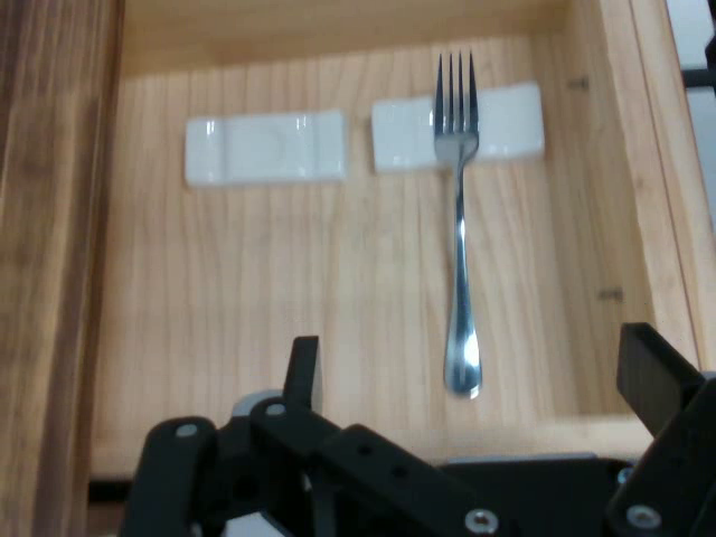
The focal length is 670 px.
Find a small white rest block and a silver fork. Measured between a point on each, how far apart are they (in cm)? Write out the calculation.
Small white rest block: pixel (270, 148), depth ≈ 42.2 cm
Silver fork: pixel (455, 131), depth ≈ 40.3 cm
Difference across the image ≈ 11.3 cm
Depth difference = 42.2 - 40.3 = 1.9 cm
Distance = √(difference across the image² + depth difference²) = √(11.3² + 1.9²) = 11.5 cm
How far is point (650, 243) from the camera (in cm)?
31.5
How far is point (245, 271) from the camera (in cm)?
41.7
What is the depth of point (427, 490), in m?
0.099
